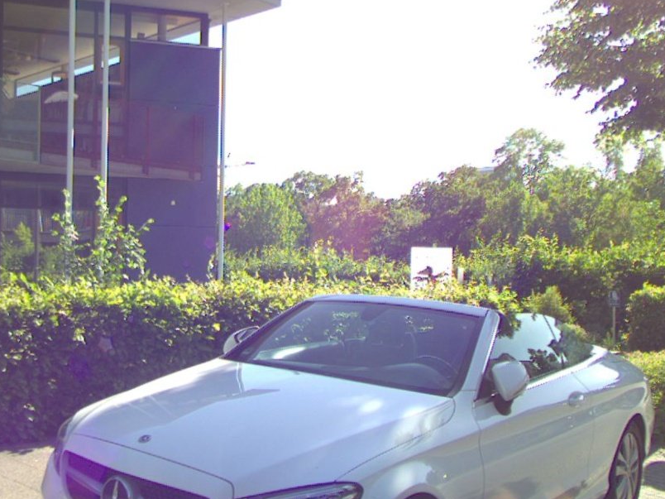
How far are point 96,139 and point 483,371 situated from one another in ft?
40.8

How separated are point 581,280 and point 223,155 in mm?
9958

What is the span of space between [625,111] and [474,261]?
14.8 metres

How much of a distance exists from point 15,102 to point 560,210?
62.8m

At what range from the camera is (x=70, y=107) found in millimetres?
14003

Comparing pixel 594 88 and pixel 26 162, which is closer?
pixel 594 88

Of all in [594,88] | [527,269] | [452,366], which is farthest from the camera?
[527,269]

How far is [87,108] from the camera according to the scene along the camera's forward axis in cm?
1494

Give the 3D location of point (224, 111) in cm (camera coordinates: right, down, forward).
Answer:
(-227, -277, 1704)

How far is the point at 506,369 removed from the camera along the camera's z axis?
4168mm

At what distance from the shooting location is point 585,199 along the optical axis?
2938 inches

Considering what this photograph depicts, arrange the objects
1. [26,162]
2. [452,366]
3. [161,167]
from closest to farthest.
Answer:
[452,366], [26,162], [161,167]

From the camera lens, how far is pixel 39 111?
1413 cm

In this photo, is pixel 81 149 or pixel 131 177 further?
pixel 131 177

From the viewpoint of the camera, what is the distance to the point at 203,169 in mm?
17369

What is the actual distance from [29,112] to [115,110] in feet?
6.42

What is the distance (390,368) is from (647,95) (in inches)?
214

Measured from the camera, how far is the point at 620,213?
71777mm

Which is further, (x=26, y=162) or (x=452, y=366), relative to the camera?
(x=26, y=162)

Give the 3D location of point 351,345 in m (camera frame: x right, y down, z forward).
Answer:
(0.11, 0.64, 5.85)

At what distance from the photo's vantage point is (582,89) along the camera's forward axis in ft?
32.3

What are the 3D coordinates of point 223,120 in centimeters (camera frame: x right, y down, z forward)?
(-228, -258, 1704)

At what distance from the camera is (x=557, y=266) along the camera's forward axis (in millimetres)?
22679
